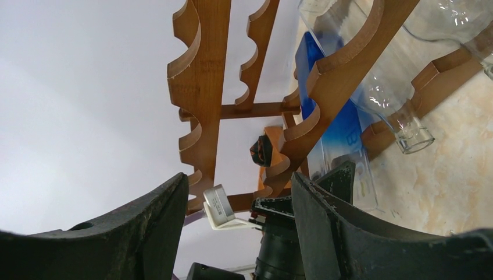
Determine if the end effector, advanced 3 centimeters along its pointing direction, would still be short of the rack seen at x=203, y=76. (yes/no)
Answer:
yes
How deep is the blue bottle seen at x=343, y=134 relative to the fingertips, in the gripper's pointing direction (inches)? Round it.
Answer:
5 inches
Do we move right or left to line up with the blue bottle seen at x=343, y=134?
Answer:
right
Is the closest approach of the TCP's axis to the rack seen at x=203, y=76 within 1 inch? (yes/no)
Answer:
no
